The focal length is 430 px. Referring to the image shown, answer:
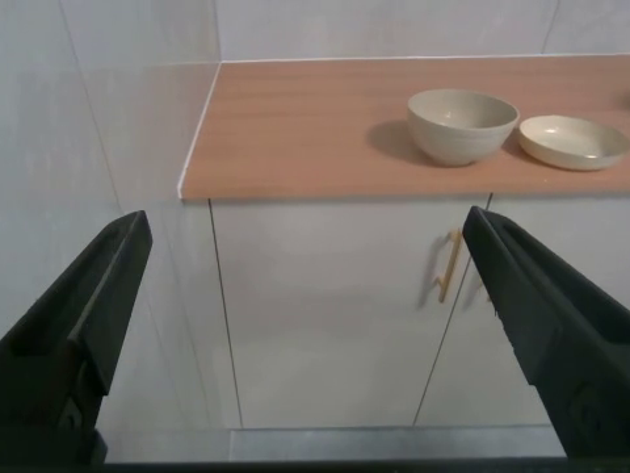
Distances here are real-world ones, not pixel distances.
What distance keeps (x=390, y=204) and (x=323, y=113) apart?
0.236 m

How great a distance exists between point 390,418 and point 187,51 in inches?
31.83

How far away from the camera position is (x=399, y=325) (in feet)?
2.423

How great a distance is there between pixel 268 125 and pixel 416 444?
80.8 centimetres

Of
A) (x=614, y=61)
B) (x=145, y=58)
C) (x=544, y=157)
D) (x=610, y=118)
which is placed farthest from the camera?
(x=614, y=61)

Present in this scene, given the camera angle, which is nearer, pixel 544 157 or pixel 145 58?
pixel 145 58

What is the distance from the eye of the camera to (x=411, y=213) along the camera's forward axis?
58.8 cm

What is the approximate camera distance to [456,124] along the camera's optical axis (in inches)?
25.33

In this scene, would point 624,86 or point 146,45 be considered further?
point 624,86

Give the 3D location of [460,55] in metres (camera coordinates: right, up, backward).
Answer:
(0.325, 0.408, -0.999)

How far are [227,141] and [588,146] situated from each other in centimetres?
52.0

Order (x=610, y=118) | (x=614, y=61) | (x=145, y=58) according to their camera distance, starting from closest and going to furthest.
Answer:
1. (x=145, y=58)
2. (x=610, y=118)
3. (x=614, y=61)

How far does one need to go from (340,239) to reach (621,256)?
0.447 meters

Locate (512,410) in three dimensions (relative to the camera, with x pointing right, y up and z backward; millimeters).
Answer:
(426, -378, -958)

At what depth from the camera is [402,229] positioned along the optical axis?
0.606 meters

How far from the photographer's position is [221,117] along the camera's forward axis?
681 millimetres

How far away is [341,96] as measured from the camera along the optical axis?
793 millimetres

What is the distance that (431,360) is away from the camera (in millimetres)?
813

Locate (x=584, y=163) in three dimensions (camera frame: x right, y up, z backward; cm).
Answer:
(34.8, 9.5, -58.4)

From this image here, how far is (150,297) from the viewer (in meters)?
0.396

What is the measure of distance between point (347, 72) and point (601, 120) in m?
0.461

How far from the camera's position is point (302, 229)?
0.582 meters
